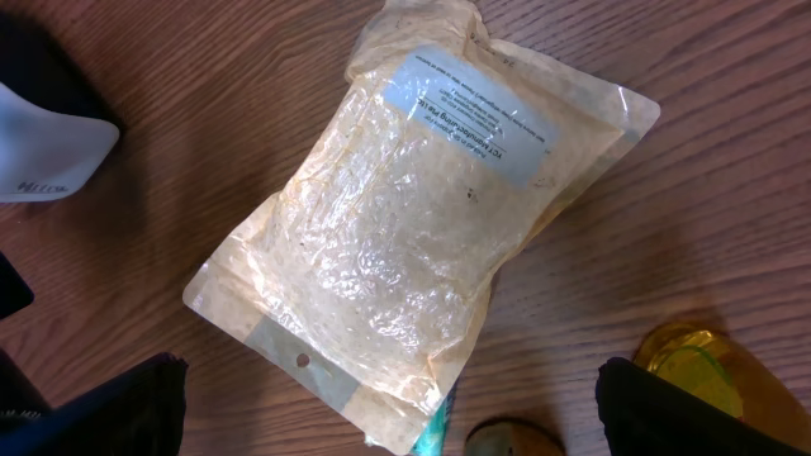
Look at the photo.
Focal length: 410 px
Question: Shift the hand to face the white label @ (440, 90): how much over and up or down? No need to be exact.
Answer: Right 16 millimeters, up 50 millimeters

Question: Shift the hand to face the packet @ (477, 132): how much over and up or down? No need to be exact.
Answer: Right 34 millimeters, up 33 millimeters

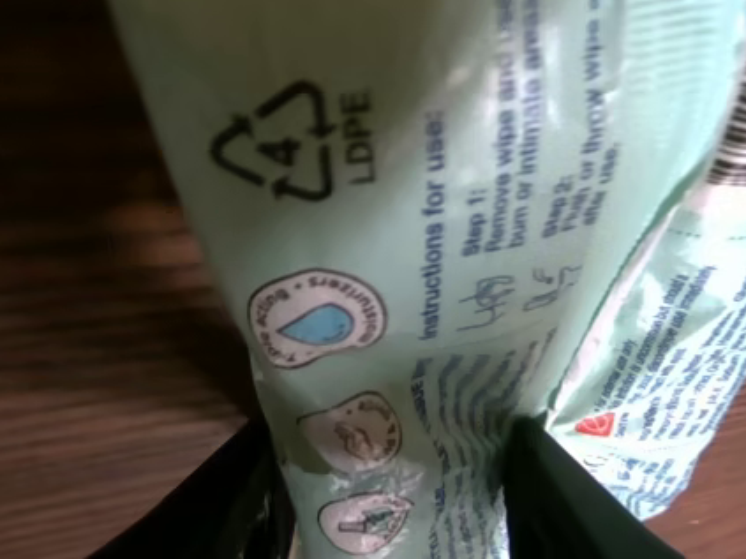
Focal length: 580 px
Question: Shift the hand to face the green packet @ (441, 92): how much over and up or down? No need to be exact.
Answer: Right 6 millimeters, up 62 millimeters

